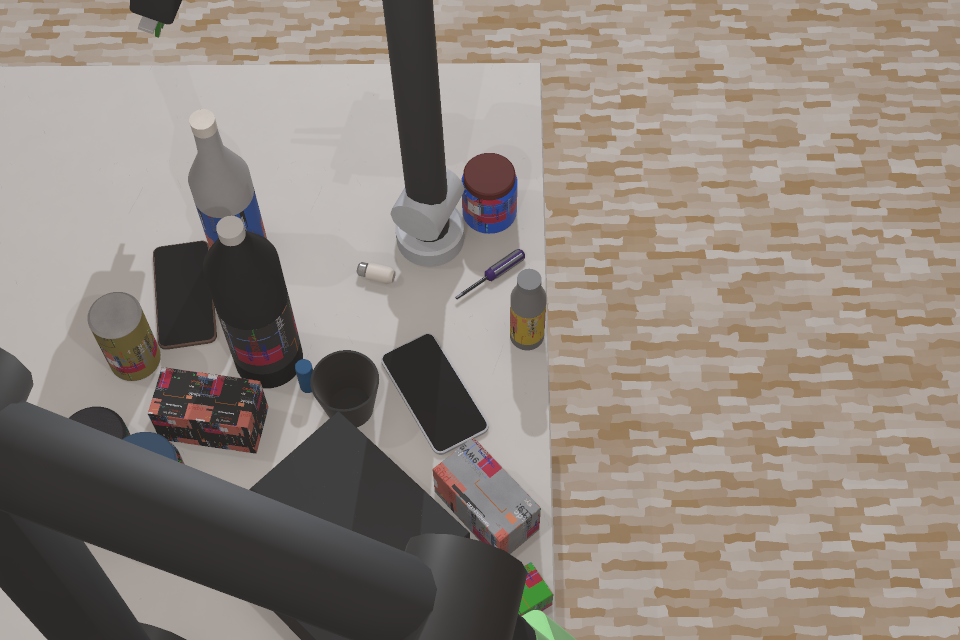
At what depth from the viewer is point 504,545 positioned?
65.62 inches

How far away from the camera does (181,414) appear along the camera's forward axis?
5.650ft

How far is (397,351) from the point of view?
1.838 meters

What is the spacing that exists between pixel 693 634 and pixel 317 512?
3.153 ft

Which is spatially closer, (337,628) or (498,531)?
(337,628)

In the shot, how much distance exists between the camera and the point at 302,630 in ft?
5.231

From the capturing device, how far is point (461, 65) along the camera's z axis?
2077 millimetres

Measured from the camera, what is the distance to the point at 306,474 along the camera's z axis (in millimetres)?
1665

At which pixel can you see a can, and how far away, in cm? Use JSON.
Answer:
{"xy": [124, 336], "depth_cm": 172.9}

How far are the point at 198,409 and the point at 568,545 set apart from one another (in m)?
0.923

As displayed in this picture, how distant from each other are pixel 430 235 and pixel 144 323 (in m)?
0.377

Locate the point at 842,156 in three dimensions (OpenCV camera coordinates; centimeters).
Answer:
(72.4, -32.7, 284.7)

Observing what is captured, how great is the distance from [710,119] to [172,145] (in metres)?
1.273

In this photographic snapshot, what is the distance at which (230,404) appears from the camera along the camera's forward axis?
172.8 cm

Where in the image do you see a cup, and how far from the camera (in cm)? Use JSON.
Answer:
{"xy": [346, 385], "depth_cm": 181.4}

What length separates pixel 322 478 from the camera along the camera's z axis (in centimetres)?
166.2

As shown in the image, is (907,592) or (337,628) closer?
(337,628)

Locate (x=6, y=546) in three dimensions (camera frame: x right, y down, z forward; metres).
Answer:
(-0.352, 0.168, 1.059)

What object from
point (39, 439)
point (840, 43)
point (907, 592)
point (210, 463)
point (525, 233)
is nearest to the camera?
point (39, 439)
